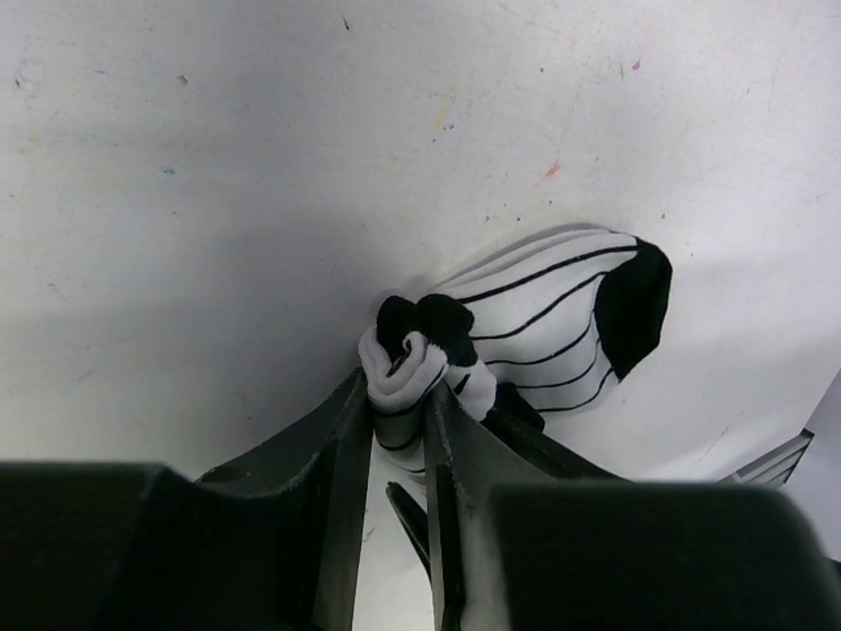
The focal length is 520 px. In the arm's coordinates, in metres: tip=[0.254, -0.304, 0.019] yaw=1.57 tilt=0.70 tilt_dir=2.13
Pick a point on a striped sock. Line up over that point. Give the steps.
Striped sock: pixel (545, 322)
Going straight down, the gripper lands at: (398, 379)
Error right in the picture: about 0.055 m
Error up in the picture: about 0.003 m
Picture right, in the arm's axes = (cos(yaw), sin(yaw)) = (cos(1.57), sin(1.57)) = (0.001, 1.000)
Picture up, in the arm's axes = (-sin(yaw), cos(yaw)) = (-1.000, 0.001)
Move = error right * picture right + error up * picture up = 0.055 * (0.001, 1.000) + 0.003 * (-1.000, 0.001) = (-0.003, 0.055) m
Goal = tip + move = (0.254, -0.304) + (-0.003, 0.055) = (0.251, -0.249) m
Distance to move = sqrt((-0.003)^2 + 0.055^2) = 0.055 m
Lined up already (within 0.02 m)? 0.055 >= 0.02, so no
